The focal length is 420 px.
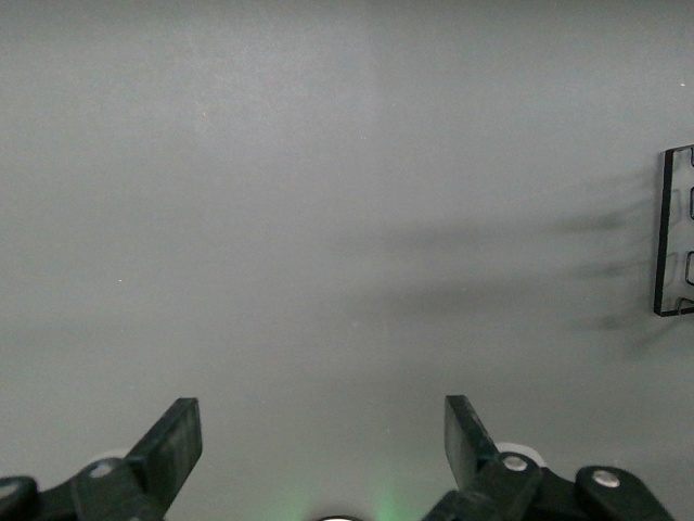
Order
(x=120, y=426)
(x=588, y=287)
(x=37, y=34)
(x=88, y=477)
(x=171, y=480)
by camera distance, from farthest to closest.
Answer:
(x=120, y=426) > (x=588, y=287) > (x=37, y=34) > (x=171, y=480) > (x=88, y=477)

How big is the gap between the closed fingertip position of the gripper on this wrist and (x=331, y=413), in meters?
0.490

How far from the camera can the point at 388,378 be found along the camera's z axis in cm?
61.0

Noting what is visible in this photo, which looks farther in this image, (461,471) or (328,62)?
(328,62)

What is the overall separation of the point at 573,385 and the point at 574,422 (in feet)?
0.214

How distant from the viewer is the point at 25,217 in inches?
21.33

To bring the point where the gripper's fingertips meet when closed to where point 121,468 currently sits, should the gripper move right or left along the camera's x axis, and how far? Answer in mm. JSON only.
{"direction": "left", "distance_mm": 48}

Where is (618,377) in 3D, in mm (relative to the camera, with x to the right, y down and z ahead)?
(394, 164, 611)

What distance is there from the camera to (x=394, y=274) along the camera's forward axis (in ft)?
1.854

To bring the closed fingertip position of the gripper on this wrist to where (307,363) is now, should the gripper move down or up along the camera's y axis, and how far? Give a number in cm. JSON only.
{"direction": "down", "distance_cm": 7.8}

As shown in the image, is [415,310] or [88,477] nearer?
[88,477]

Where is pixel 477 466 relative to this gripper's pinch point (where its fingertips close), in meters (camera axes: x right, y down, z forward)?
(0.045, -0.008, -0.051)

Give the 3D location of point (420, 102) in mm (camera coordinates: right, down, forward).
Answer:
(84, -195, 503)

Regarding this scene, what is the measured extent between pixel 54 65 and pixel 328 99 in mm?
323

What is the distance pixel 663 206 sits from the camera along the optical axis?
53.9 cm

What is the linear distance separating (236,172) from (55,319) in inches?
13.27

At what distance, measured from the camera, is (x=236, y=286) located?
0.569m

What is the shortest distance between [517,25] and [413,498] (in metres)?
0.687

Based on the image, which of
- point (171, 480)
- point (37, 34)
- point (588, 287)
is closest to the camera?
point (171, 480)

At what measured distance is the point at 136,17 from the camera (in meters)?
0.477

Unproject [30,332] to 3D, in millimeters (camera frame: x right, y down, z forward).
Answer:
(-452, 95, 589)

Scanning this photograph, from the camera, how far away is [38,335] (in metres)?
0.590

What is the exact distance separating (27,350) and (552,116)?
77.5cm

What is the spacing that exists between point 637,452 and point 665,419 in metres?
0.067

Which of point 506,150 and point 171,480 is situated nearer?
point 171,480

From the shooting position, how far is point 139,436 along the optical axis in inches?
25.16

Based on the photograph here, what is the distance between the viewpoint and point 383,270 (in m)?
0.563
